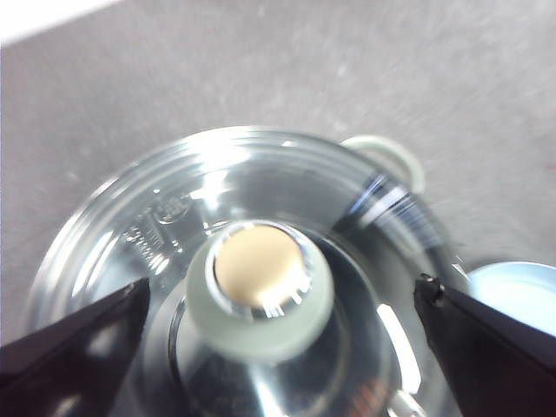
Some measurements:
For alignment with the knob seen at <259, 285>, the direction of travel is left.
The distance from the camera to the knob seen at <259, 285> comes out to 16.9 centimetres.
